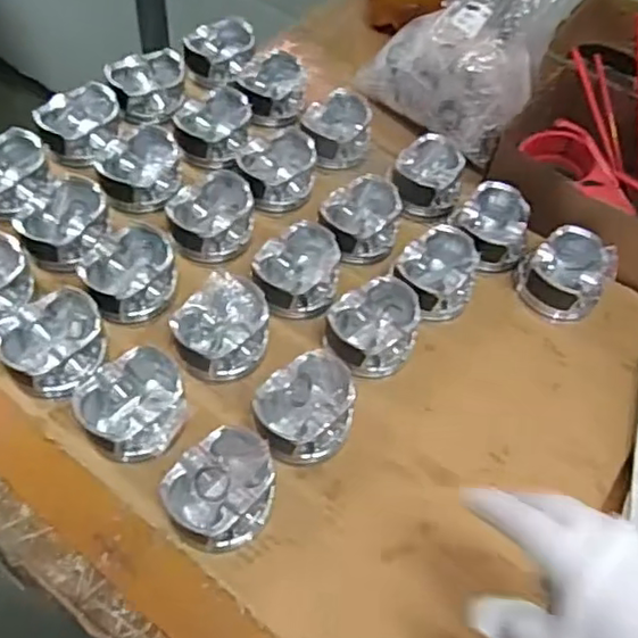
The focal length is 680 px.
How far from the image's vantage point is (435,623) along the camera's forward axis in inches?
19.27

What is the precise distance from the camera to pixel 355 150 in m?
0.73

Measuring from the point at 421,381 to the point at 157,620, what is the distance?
28.6 centimetres

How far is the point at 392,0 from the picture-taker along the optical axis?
86.5cm

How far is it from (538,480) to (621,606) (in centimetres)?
26.4

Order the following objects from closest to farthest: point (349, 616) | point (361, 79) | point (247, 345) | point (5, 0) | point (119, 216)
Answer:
point (349, 616), point (247, 345), point (119, 216), point (361, 79), point (5, 0)

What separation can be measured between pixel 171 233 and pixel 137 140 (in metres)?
0.11

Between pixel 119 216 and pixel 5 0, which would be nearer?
pixel 119 216

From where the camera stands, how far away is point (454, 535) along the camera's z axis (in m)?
0.52

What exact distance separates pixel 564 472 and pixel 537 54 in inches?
18.25

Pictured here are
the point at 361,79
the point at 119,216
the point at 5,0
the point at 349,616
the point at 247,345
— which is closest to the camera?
the point at 349,616

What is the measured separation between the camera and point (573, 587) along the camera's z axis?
31.2 centimetres

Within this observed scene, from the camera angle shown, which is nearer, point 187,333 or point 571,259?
point 187,333

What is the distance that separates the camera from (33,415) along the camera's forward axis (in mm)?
552

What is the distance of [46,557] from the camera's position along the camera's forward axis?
0.49 meters

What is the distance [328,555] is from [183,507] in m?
0.11

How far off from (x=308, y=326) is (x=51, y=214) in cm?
25.6

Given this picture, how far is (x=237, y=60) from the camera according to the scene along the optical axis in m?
0.77

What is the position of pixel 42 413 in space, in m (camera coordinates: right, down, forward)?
(-0.227, 0.077, 0.555)

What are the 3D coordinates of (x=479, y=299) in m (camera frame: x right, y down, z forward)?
(0.155, -0.019, 0.656)

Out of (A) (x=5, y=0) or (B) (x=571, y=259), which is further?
(A) (x=5, y=0)

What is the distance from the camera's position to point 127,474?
20.69 inches

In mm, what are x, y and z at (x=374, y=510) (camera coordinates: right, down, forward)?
(43, 148, 527)
